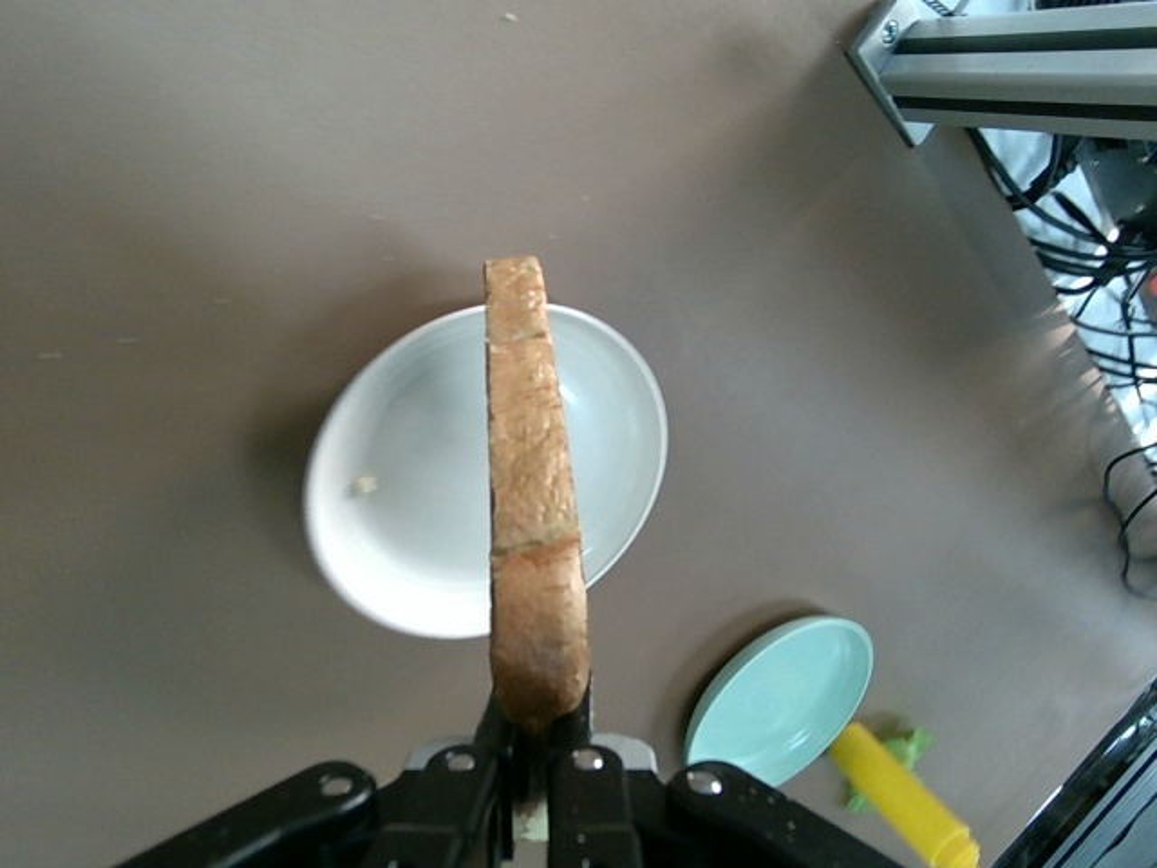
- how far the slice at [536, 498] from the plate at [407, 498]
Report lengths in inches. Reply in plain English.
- Going straight from the slice at [536, 498] to the plate at [407, 498] covers 9.8 inches.
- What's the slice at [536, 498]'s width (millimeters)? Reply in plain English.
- A gripper closing on the slice at [536, 498] needs an opening of about 17 millimeters.
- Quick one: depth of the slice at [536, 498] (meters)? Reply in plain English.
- Relative to the camera, the slice at [536, 498] sits at a depth of 0.143 meters.
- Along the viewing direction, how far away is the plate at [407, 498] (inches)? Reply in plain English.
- From where the picture was taken, the plate at [407, 498] is about 14.8 inches away.
